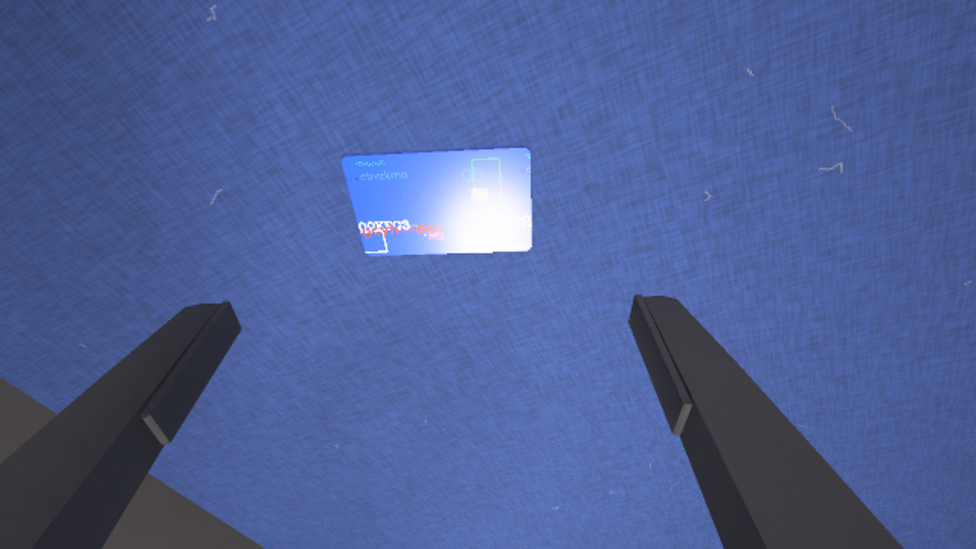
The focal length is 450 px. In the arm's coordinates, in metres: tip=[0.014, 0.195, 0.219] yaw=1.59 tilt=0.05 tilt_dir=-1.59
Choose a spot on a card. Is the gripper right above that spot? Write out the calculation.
Card: at (443, 200)
Spot straight below the gripper: (475, 113)
Error right in the picture ≈ -0.017 m
Error up in the picture ≈ -0.041 m
Picture right, in the arm's axes = (cos(yaw), sin(yaw)) = (cos(1.59), sin(1.59)) = (-0.019, 1.000)
Picture up, in the arm's axes = (-sin(yaw), cos(yaw)) = (-1.000, -0.019)
Move = error right · picture right + error up · picture up = -0.017 · (-0.019, 1.000) + (-0.041) · (-1.000, -0.019) = (0.041, -0.016) m
Target = tip + move = (0.014, 0.195) + (0.041, -0.016) = (0.055, 0.179) m
Length of the move = √(0.041² + (-0.016)²) = 0.044 m
Lined up (within 0.02 m)? 0.044 ≥ 0.02, so no
